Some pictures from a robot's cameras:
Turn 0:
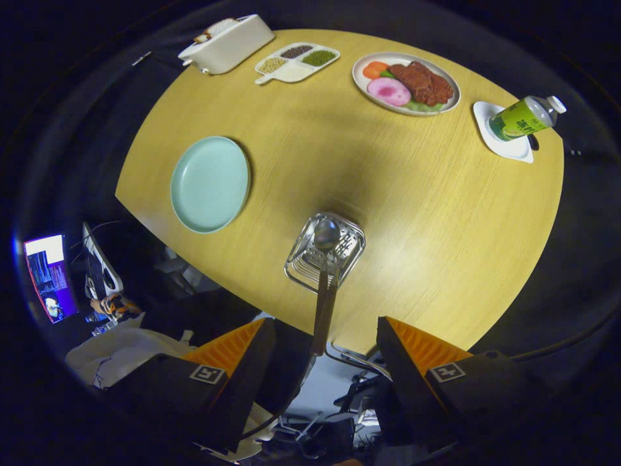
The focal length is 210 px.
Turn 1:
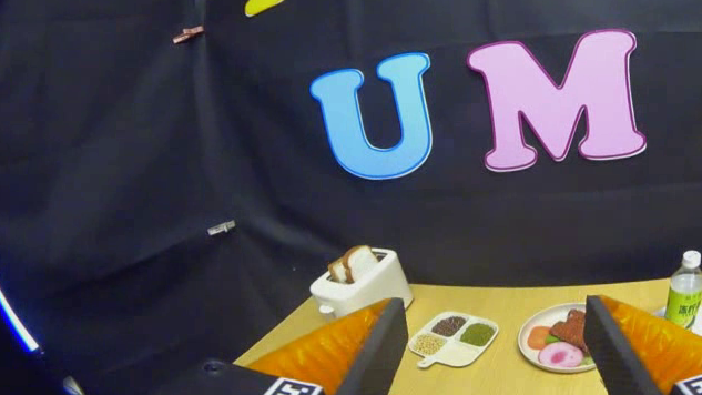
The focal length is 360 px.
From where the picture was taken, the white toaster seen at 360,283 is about 75.6 cm away.
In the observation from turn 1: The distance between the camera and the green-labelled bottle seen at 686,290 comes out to 34.9 cm.
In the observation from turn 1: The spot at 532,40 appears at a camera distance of 59.7 cm.
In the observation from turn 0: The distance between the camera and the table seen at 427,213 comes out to 29.6 cm.
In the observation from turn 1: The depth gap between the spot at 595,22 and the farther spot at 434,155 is 28.9 cm.
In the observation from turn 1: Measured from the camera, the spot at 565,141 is 63.4 cm away.
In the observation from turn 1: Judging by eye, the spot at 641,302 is 54.7 cm from the camera.
